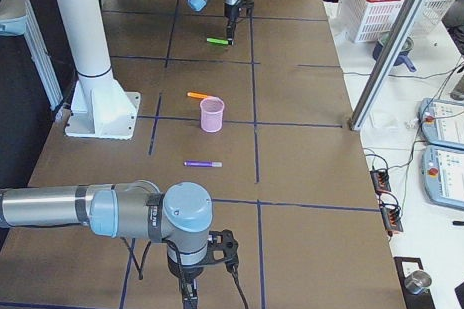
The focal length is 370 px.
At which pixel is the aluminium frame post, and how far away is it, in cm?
(356, 122), 141.3 cm
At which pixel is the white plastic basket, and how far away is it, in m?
(368, 4), 1.801 m
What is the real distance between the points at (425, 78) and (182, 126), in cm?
127.6
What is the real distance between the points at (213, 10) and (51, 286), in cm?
165.4
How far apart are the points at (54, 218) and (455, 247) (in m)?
1.292
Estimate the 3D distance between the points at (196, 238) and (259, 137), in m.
0.919
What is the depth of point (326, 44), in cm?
178.3
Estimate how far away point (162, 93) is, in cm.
156.1
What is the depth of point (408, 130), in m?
1.593
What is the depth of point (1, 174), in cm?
127.7
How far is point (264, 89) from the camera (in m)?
1.582
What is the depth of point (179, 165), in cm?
133.5
